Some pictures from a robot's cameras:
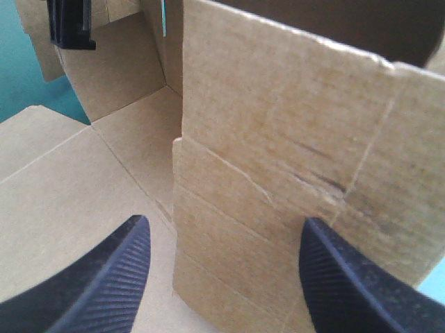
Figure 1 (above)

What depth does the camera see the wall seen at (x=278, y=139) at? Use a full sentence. The camera sees the wall seen at (x=278, y=139) at a depth of 11.9 cm.
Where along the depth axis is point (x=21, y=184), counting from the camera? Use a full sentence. The range from the camera to point (x=21, y=184) is 32.6 cm.
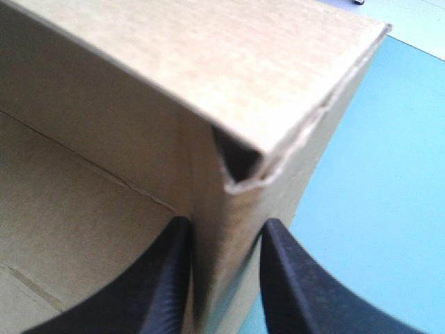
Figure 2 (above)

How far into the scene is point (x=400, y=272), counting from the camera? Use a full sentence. The camera sees point (x=400, y=272) at a depth of 25.9 cm.
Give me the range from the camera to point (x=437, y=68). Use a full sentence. The estimated depth of point (x=437, y=68) from the camera is 38.7 cm.
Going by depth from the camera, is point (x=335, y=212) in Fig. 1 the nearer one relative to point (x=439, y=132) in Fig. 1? nope
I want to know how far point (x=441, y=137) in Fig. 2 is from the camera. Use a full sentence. Point (x=441, y=137) in Fig. 2 sits 33.2 cm from the camera.
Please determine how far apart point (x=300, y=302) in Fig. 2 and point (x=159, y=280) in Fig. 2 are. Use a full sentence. Taking depth into account, point (x=300, y=302) in Fig. 2 and point (x=159, y=280) in Fig. 2 are 3.1 cm apart.
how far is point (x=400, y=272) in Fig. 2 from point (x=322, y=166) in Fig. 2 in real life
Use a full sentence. A string stretched from point (x=322, y=166) in Fig. 2 to point (x=400, y=272) in Fig. 2 would measure 10.0 cm.
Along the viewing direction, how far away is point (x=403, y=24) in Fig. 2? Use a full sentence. The camera sees point (x=403, y=24) in Fig. 2 at a depth of 42.7 cm.
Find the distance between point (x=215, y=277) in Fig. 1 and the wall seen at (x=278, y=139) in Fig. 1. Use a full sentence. A string stretched from point (x=215, y=277) in Fig. 1 to the wall seen at (x=278, y=139) in Fig. 1 would measure 11.1 cm.
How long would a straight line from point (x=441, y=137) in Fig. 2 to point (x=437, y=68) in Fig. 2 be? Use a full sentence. A string stretched from point (x=441, y=137) in Fig. 2 to point (x=437, y=68) in Fig. 2 would measure 10.2 cm.
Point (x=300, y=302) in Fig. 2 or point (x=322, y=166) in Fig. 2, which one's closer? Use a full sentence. When point (x=322, y=166) in Fig. 2 and point (x=300, y=302) in Fig. 2 are compared by distance to the camera, the closer is point (x=300, y=302) in Fig. 2.
